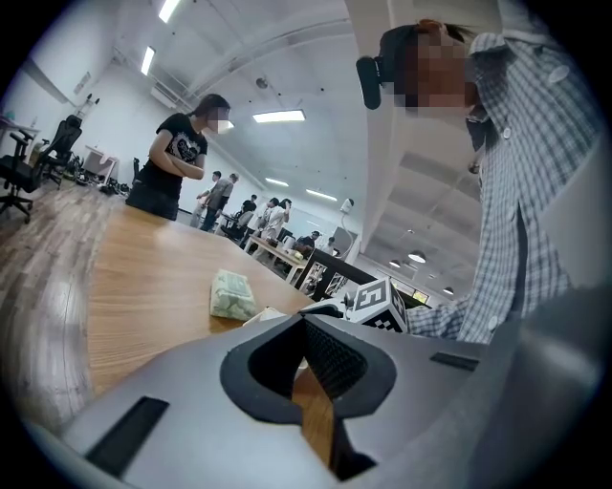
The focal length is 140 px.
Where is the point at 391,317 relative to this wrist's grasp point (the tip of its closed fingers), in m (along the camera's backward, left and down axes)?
(-0.047, -0.101, 0.040)

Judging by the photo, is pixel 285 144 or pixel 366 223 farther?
pixel 285 144

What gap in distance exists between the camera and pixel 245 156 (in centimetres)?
549.5

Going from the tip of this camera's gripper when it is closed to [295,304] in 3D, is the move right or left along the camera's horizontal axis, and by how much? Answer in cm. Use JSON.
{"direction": "left", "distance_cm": 5.1}

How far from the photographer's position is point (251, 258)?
37.78 inches

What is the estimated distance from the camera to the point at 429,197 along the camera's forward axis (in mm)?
2982

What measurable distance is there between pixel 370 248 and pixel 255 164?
6.441m

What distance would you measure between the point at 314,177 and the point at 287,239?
12.523 ft

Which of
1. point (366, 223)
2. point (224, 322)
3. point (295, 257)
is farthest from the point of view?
point (366, 223)

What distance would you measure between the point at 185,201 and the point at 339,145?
17.322 ft

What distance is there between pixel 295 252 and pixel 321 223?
10.811ft

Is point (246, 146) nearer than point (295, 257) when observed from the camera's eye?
No

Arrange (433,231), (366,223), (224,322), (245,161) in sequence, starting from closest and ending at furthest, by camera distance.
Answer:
(224,322) < (366,223) < (433,231) < (245,161)

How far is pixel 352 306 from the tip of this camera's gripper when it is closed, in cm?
14.7

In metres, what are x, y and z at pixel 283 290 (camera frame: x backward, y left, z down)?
(-0.699, 0.110, 0.232)

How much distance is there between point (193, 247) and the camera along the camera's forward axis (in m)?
0.563

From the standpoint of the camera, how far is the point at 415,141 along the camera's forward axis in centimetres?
196.7

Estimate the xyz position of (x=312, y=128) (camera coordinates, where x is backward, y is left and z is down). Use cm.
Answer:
(-296.9, -16.4, -284.8)

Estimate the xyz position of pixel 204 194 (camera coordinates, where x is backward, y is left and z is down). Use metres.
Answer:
(-2.822, 2.323, -1.157)

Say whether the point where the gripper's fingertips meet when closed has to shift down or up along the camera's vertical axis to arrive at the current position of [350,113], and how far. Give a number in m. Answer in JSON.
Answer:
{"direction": "up", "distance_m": 2.568}

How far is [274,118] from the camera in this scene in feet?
6.891

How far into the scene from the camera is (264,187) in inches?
247.79

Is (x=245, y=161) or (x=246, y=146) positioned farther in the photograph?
(x=245, y=161)

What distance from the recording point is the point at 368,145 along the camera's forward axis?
1.181 meters

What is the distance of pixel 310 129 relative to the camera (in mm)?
3027

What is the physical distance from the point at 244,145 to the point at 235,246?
598.5 centimetres

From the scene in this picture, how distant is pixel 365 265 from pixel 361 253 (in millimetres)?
577
